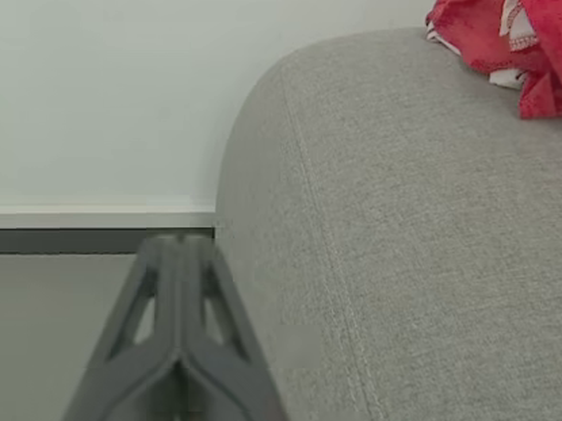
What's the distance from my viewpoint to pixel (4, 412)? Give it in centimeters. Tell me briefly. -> Along the camera's viewing axis, pixel (4, 412) is 58.6 cm out.
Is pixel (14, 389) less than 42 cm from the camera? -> No
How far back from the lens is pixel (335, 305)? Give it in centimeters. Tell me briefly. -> The camera sees pixel (335, 305) at a depth of 30.0 cm.
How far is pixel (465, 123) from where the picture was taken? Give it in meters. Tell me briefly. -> In this image, the depth of pixel (465, 123) is roughly 0.374 m.
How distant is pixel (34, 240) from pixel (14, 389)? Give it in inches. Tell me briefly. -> Measured point to point, pixel (14, 389) and pixel (34, 240) are 7.7 in apart.
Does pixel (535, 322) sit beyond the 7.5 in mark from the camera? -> Yes
